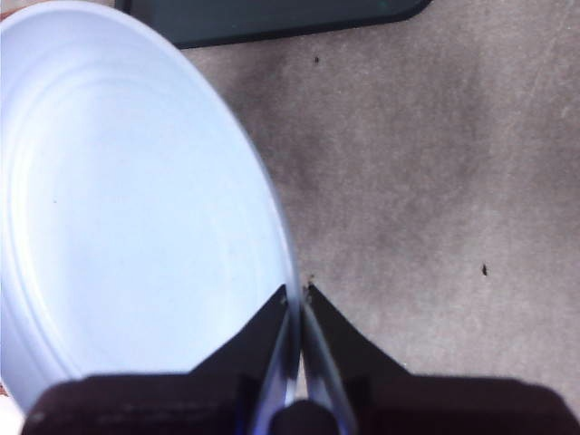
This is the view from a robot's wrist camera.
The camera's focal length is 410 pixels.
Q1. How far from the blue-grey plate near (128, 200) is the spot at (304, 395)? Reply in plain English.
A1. Roughly 15.5 cm in a straight line.

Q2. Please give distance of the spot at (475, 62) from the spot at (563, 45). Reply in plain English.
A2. That's roughly 4.1 cm.

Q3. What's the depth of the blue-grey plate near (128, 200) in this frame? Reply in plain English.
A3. Looks like 17.9 cm.

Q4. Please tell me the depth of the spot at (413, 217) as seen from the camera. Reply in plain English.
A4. Approximately 23.6 cm.

